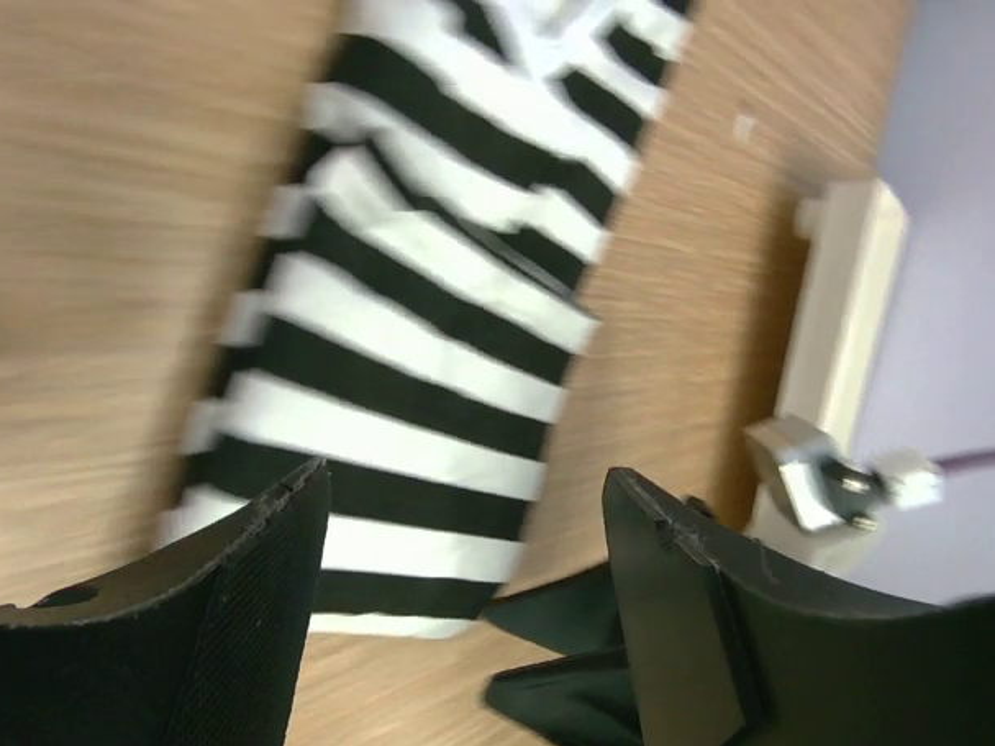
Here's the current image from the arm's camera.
The scene depth at the striped cloth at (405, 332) is 24.1 cm.
To line up with the striped cloth, the gripper must shift left.
